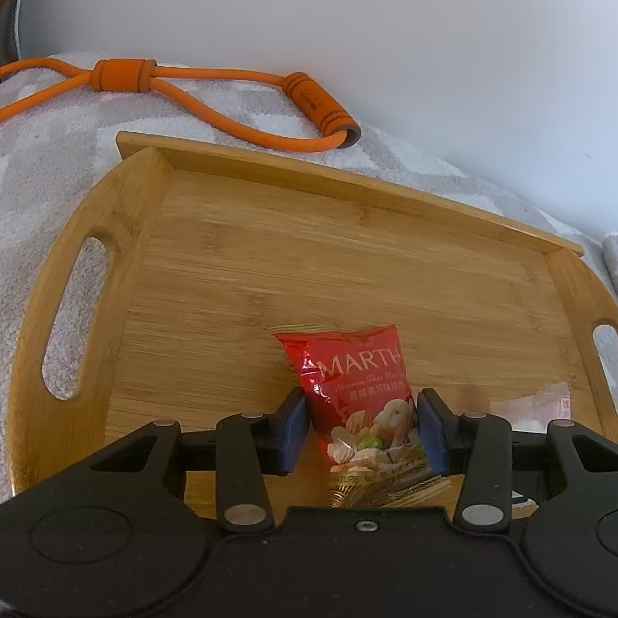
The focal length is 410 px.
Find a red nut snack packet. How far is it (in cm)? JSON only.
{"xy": [352, 374], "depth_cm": 14.9}
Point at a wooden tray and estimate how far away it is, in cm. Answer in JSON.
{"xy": [225, 245], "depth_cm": 21.0}
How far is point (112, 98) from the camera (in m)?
0.264
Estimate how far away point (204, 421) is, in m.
0.156
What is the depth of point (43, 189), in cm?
19.2
